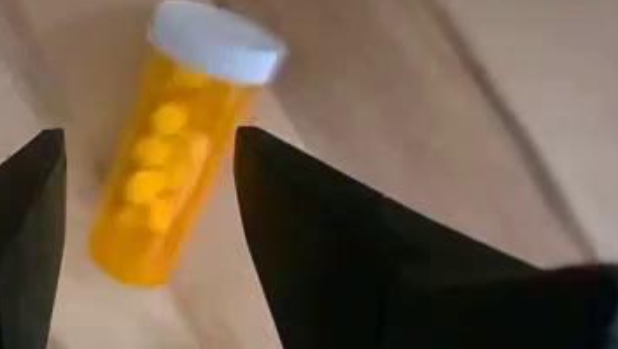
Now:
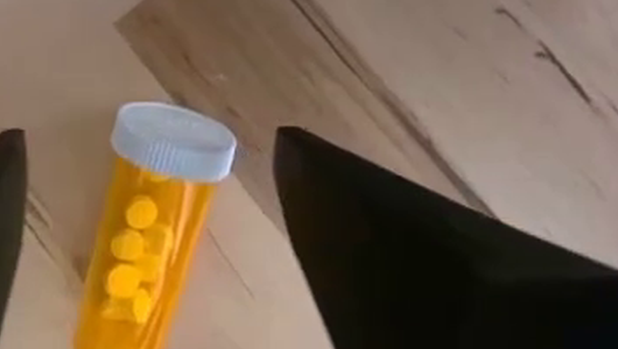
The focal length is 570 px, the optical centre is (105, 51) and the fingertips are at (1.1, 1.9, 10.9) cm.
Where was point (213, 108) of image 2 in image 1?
[256, 11]
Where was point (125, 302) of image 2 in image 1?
[144, 209]
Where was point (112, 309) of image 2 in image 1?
[130, 214]
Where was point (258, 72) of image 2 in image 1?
out of view
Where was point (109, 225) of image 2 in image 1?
[133, 130]
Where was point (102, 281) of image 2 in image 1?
[122, 187]
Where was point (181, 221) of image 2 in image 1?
[211, 128]
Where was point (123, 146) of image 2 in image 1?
[159, 45]
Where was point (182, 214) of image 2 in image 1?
[213, 121]
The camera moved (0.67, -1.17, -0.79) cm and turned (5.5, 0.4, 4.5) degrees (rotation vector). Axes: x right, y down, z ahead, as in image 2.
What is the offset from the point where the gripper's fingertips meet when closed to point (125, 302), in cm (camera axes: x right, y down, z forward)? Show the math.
Same point in image 1: (144, 209)
Lens distortion: small
Corrected for the turn = (144, 209) rotated by (-5.5, -0.4, -4.5) degrees = (156, 266)
Shift in y = 266 − 302 = -36 px
Pixels from centre = 266 − 51 = 215 px
Depth = (focal length × move down − pixels from centre × move ahead) / shift = (570 × (-1.17) − 215 × (-0.79)) / (-36) = (-666.9 − (-169.85)) / (-36) = -497.05 / (-36) = 13.8 cm
Right of the camera = (x − centre x) × depth / focal length = (125 − 105) × 13.8 / 570 = 0.5 cm
Down from the camera = (y − centre y) × depth / focal length = (302 − 51) × 13.8 / 570 = 6.1 cm
Offset = (right, down, depth) − fingertips = (0.5, 6.1, 13.8) − (1.1, 1.9, 10.9) = (-0.6, 4.2, 2.9) cm
Would the fingertips close on that exact spot? no
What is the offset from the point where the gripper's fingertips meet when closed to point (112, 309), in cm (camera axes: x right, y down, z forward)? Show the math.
Same point in image 1: (130, 214)
Lens distortion: small
Corrected for the turn = (130, 214) rotated by (-5.5, -0.4, -4.5) degrees = (142, 272)
Shift in y = 272 − 309 = -37 px
Pixels from centre = 272 − 51 = 221 px
Depth = (focal length × move down − pixels from centre × move ahead) / shift = (570 × (-1.17) − 221 × (-0.79)) / (-37) = (-666.9 − (-174.59)) / (-37) = -492.31 / (-37) = 13.3 cm
Right of the camera = (x − centre x) × depth / focal length = (112 − 105) × 13.3 / 570 = 0.2 cm
Down from the camera = (y − centre y) × depth / focal length = (309 − 51) × 13.3 / 570 = 6.0 cm
Offset = (right, down, depth) − fingertips = (0.2, 6.0, 13.3) − (1.1, 1.9, 10.9) = (-0.9, 4.1, 2.4) cm
Would the fingertips close on that exact spot? no
